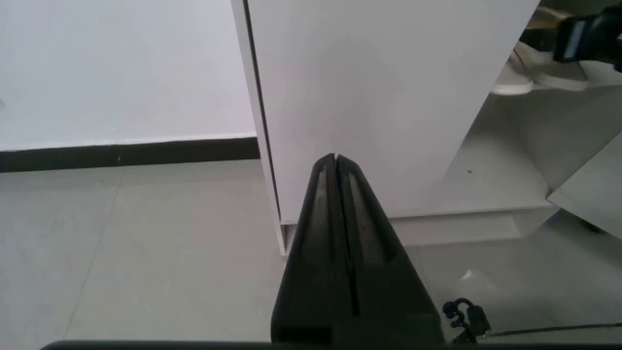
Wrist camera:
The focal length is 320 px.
> camera to pixel (x=602, y=247) distance pls
Answer in centimeters. Answer in a sentence.
I'd estimate 58.7 cm.
> what is distance of pixel (x=466, y=27) to the camera
Answer in centimeters. Tell me briefly.
25.3 cm from the camera.
> Measure how much further back pixel (x=33, y=305) is relative to pixel (x=327, y=22). Answer in centimeters. Tell me briefly.
28.0 cm.
> Could you work out the distance between pixel (x=503, y=228) and pixel (x=33, y=305) in centimeters? Tell me briefly.
Straight line: 83.9 cm.
> Tell me the distance from the viewpoint to pixel (x=611, y=270). Answer in centimeters. Answer in a sentence.
Pixel (x=611, y=270) sits about 56.2 cm away.
